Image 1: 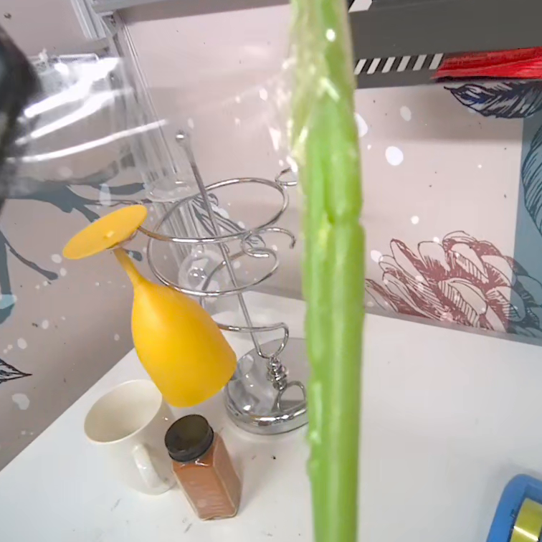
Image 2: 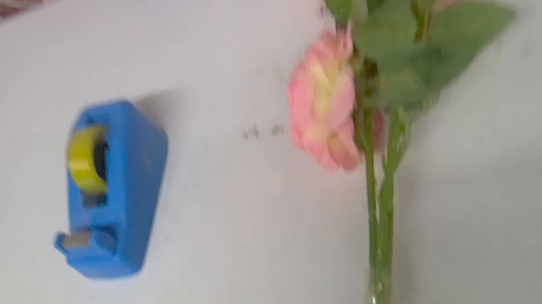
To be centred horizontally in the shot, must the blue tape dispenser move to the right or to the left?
right
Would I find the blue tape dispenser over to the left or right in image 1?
right
